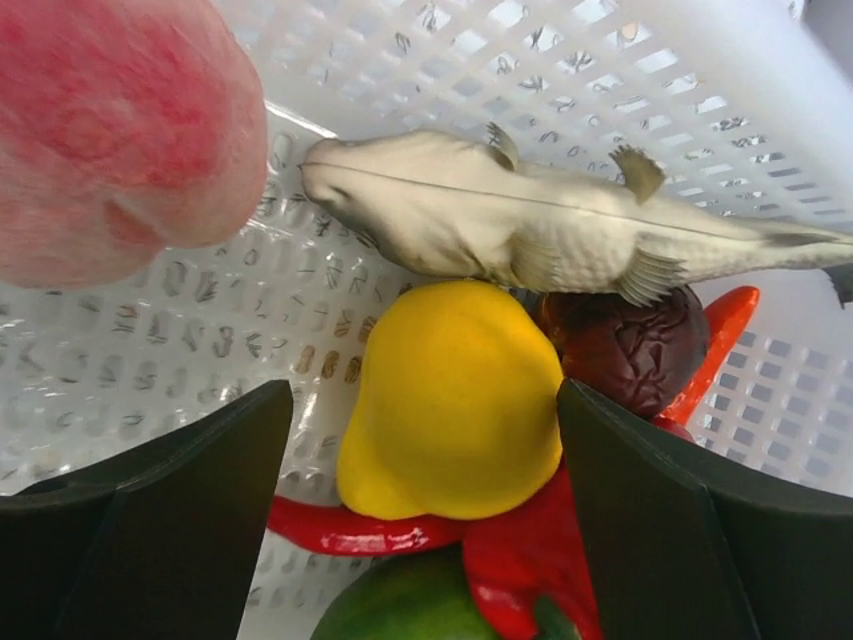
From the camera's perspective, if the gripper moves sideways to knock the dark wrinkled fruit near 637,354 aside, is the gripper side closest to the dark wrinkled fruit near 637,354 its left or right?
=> right
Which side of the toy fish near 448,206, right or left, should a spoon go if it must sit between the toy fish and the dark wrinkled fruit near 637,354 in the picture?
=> right
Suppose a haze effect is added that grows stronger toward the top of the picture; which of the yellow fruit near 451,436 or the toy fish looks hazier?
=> the toy fish
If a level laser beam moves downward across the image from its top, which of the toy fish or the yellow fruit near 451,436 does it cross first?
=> the toy fish
